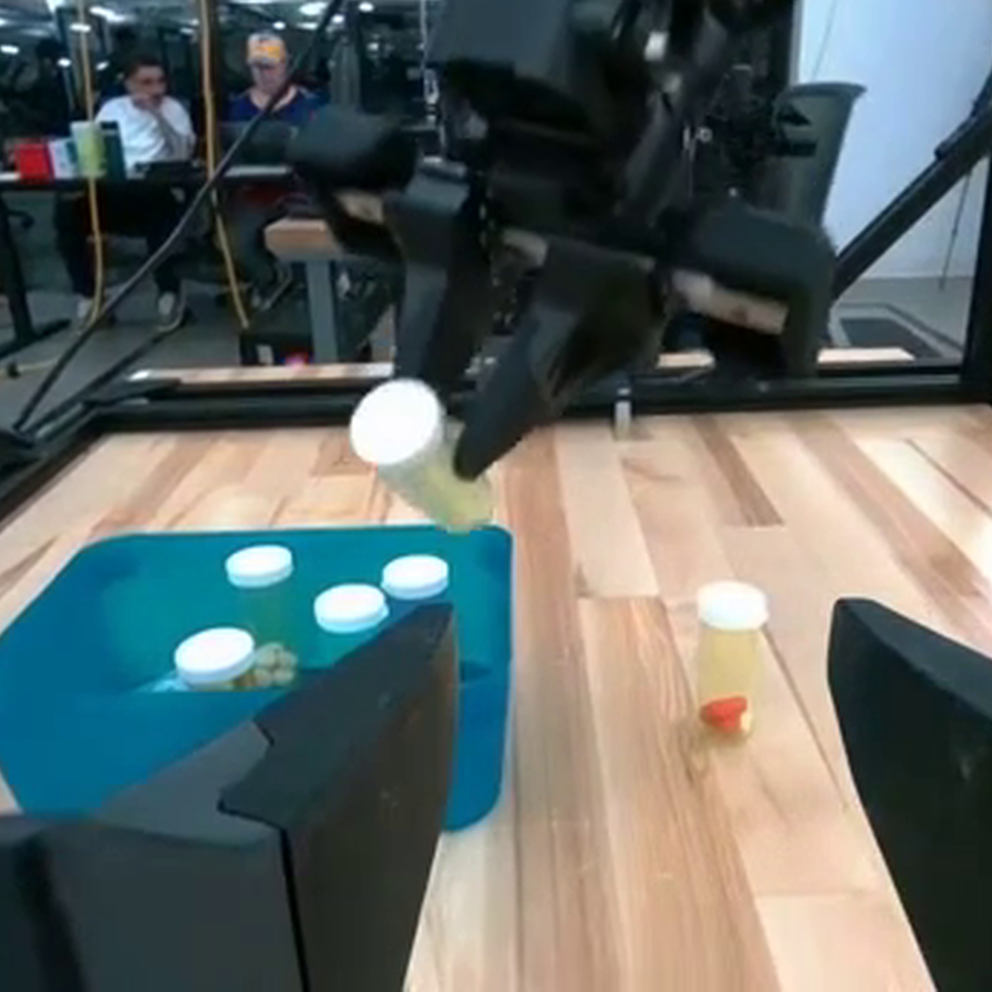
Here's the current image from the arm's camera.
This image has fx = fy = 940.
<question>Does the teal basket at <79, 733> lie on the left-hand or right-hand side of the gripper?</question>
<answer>That's left.</answer>
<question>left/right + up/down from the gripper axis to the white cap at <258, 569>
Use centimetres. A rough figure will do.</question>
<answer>You'd move 14 centimetres left and 11 centimetres down.</answer>
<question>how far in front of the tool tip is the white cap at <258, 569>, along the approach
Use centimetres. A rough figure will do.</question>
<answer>25 centimetres more.</answer>
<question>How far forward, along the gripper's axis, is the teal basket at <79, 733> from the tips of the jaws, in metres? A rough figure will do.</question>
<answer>The teal basket at <79, 733> is 0.16 metres ahead.</answer>
